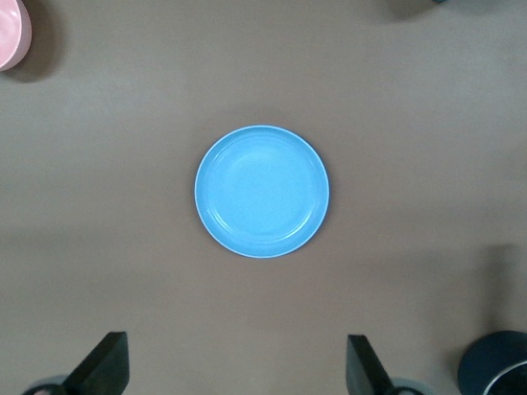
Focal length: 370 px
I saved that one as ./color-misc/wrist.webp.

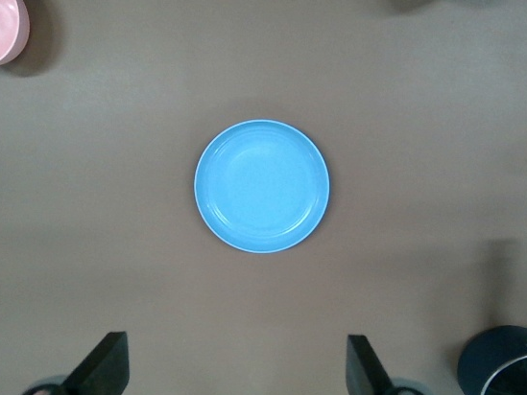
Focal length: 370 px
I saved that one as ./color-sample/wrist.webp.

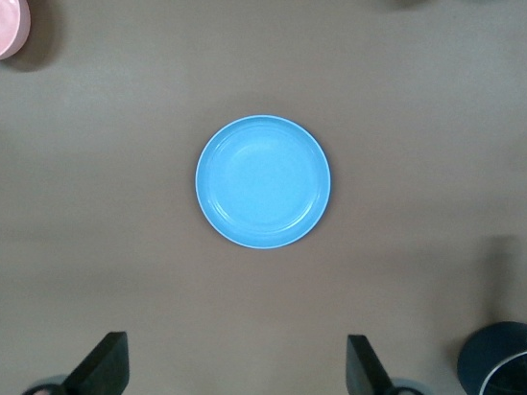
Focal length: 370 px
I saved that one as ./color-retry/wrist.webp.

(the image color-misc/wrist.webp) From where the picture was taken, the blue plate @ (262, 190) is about 57.3 centimeters away.
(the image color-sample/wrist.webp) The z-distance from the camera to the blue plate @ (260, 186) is 57.1 centimeters.
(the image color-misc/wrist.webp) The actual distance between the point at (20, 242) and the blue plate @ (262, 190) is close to 41.3 centimeters.
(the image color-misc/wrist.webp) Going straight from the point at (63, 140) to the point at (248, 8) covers 34.6 centimeters.
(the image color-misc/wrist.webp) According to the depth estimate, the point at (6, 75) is 56.7 centimeters from the camera.
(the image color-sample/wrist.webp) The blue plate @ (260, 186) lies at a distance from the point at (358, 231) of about 17.0 centimeters.
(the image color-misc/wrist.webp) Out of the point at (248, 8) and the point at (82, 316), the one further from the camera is the point at (82, 316).
